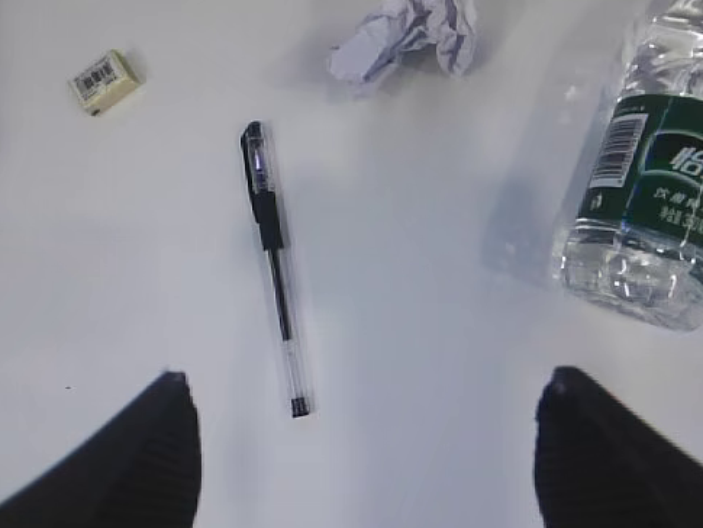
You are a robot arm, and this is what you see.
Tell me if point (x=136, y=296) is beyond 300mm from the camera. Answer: Yes.
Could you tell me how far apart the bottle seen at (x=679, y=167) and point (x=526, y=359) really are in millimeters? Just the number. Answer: 109
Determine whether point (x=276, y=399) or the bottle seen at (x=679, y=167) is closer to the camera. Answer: bottle seen at (x=679, y=167)
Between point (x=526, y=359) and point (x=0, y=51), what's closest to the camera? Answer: point (x=526, y=359)
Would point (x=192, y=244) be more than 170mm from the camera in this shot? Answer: Yes.
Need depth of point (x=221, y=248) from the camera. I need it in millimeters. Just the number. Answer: 373
